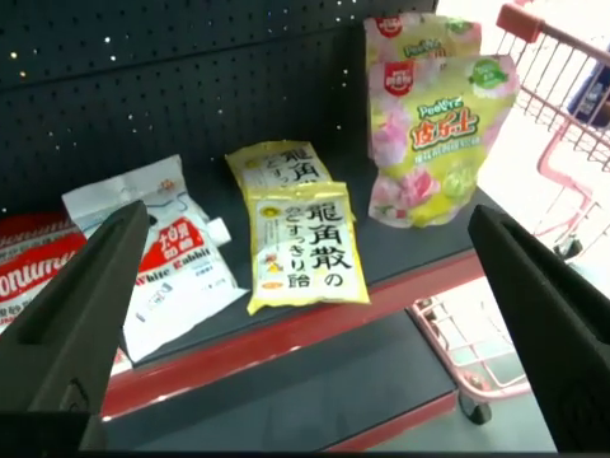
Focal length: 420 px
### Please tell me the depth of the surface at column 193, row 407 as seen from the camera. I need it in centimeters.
76.9 cm, roughly.

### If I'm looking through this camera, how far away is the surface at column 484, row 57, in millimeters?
I'd estimate 478 mm.

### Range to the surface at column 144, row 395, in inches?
Looks like 16.4 in.

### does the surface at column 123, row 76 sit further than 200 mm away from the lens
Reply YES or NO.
YES.

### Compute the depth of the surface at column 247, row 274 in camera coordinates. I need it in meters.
That's 0.483 m.

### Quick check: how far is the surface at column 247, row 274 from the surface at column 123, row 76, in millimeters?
approx 287 mm

